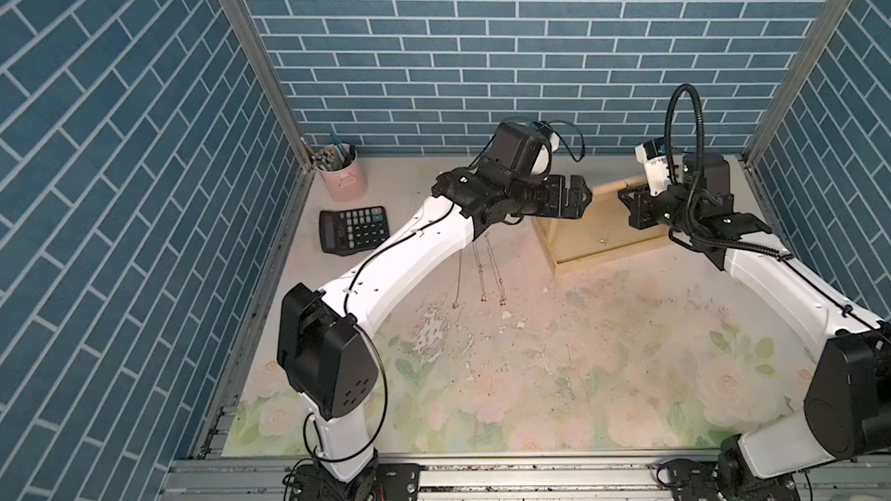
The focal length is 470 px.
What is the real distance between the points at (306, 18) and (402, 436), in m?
0.835
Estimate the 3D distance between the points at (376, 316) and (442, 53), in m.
0.706
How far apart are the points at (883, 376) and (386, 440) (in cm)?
71.8
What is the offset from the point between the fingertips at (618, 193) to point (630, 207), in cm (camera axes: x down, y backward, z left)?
2.5, 3.7, -1.3
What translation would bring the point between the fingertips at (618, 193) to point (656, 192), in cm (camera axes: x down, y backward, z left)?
-0.1, 9.4, -4.2
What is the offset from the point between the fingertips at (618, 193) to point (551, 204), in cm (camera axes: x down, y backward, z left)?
1.8, 17.0, 14.0
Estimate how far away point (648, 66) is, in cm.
105.9
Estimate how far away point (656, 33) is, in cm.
99.7
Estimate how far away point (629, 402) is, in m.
0.849
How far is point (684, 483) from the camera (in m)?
0.755
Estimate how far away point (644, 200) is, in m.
0.769
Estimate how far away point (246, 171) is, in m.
0.990
